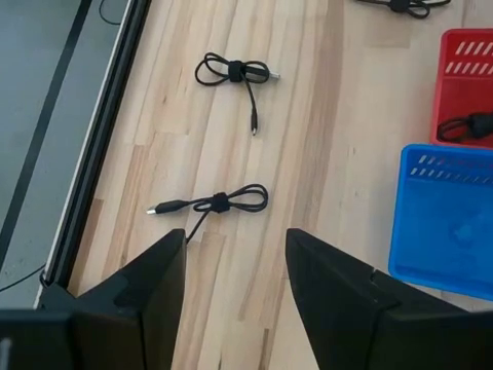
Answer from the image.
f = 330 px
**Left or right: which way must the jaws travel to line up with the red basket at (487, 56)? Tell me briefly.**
Right, as far as I can tell.

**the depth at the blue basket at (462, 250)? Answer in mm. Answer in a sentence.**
I'd estimate 298 millimetres.

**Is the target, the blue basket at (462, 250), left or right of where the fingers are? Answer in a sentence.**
That's right.

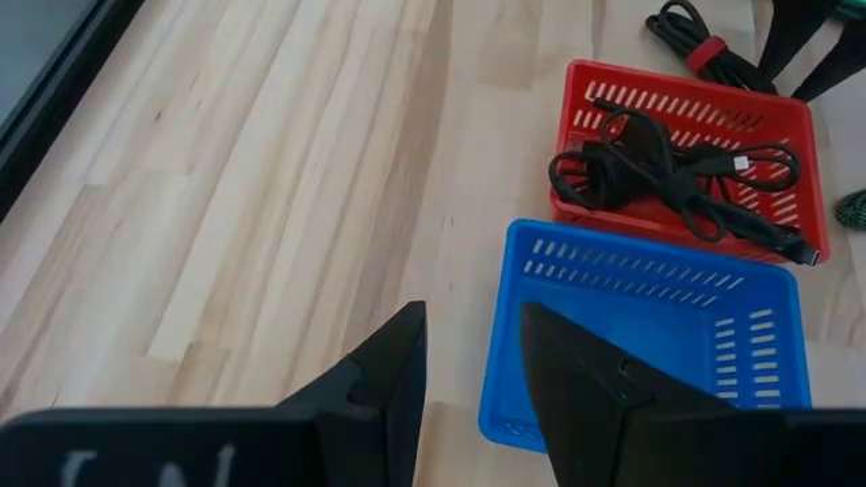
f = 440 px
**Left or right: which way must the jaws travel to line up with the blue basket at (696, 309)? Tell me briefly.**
Right, as far as I can tell.

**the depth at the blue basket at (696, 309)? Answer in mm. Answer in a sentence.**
I'd estimate 274 millimetres.

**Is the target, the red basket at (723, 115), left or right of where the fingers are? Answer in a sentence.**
That's right.

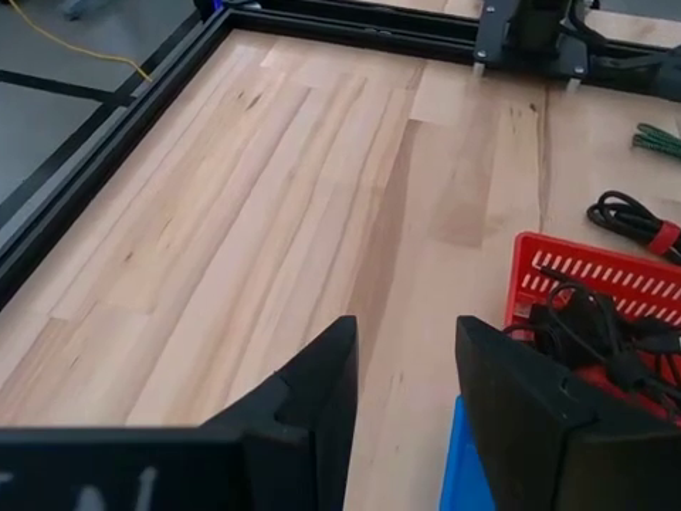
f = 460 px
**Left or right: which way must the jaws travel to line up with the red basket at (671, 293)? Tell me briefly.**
Right, as far as I can tell.

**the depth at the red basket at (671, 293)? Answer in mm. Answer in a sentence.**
I'd estimate 312 millimetres.

